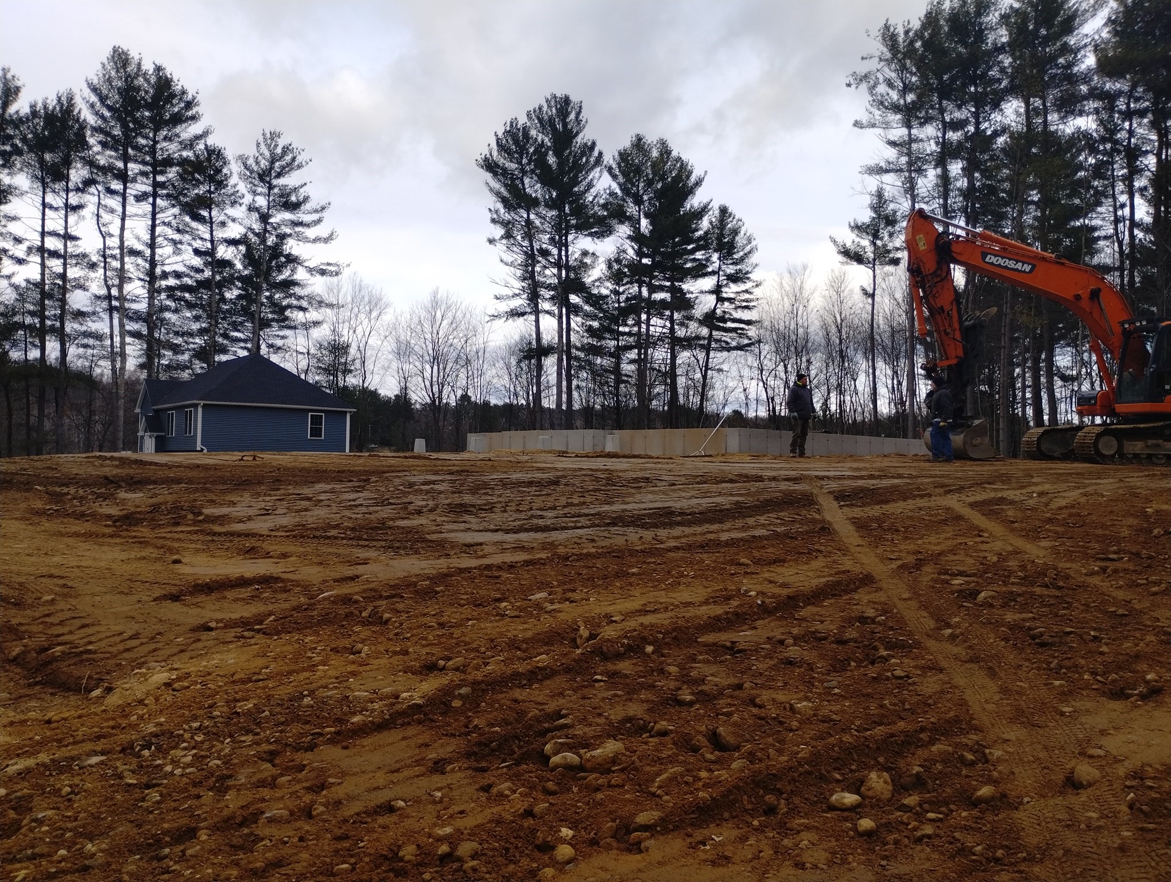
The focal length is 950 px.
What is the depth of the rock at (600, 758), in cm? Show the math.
Edges: (582, 767), (624, 746)
True size: about 19.6 cm
Apparent size = sqrt((624 - 582)^2 + (767 - 746)^2) = 47 px
Depth = focal length * true size / apparent size = 950 * 19.6 / 47 = 396.2 cm
